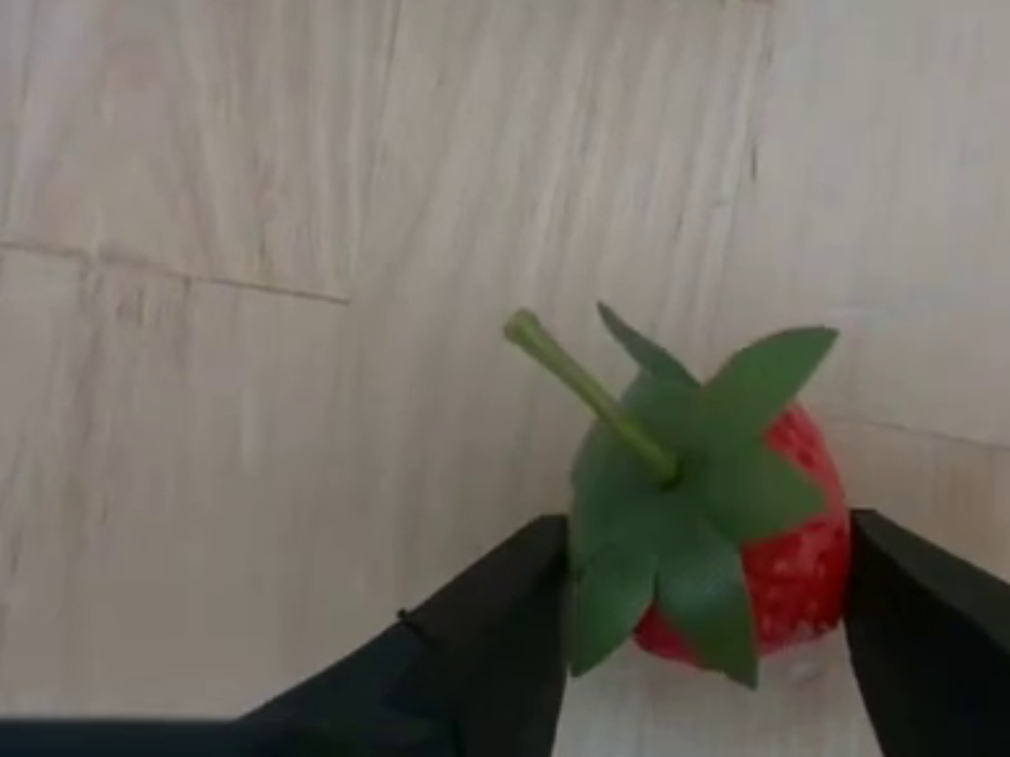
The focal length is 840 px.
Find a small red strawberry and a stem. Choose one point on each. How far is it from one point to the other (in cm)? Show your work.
Small red strawberry: pixel (707, 552), depth: about 8.3 cm
Stem: pixel (645, 446), depth: about 8.8 cm
Gap across the image: about 1.2 cm
Depth gap = 8.8 - 8.3 = 0.5 cm
Straight-line distance = sqrt(gap across the image^2 + depth gap^2) = sqrt(1.2^2 + 0.5^2) = 1.3 cm
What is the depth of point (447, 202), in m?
0.108
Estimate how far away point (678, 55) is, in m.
0.107
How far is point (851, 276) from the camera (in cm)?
10.8
